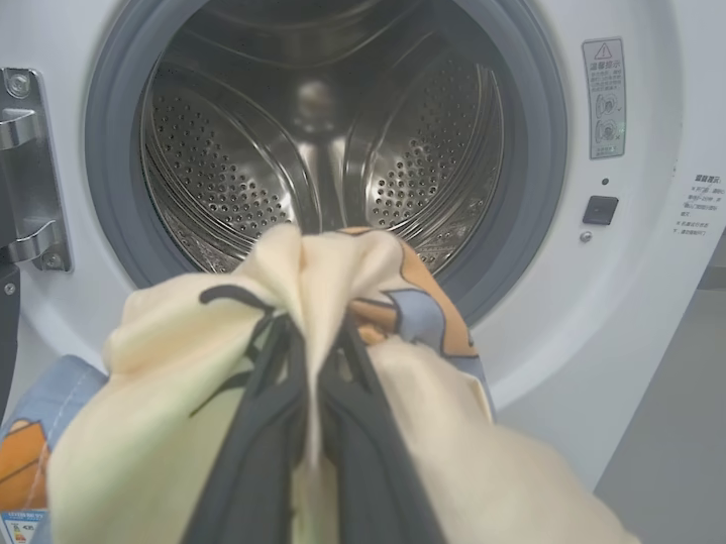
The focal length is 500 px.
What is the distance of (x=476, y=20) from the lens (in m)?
0.311

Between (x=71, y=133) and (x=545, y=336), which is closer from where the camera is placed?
(x=71, y=133)

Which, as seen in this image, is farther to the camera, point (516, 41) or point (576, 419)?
point (576, 419)

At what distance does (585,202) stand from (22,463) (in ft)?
1.246

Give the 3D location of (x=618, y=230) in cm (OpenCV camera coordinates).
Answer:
(19.7, -3.3, 39.9)

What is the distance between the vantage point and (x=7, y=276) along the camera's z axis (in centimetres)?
29.9

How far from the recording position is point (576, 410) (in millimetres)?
465

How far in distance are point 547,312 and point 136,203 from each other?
33.9cm

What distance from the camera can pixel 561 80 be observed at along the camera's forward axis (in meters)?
0.337

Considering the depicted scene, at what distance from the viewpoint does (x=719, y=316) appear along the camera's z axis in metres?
1.265

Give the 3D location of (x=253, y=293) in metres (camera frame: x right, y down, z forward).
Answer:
(-0.022, 0.004, 0.098)

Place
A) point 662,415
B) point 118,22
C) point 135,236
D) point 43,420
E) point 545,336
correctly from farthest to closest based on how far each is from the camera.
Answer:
point 662,415
point 545,336
point 135,236
point 118,22
point 43,420

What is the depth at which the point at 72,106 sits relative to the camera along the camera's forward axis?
1.004ft

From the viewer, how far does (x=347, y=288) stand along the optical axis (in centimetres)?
10.0

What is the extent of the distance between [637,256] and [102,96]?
15.97 inches

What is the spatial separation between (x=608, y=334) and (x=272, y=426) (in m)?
0.413

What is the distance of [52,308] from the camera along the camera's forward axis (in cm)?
37.1

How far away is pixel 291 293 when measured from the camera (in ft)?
0.308

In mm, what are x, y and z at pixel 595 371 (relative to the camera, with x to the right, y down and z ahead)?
(196, 84, 445)

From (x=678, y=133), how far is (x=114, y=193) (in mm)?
395

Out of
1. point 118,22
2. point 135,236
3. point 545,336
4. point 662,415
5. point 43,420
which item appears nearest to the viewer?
point 43,420

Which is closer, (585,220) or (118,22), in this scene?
(118,22)

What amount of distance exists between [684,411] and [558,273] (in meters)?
0.708
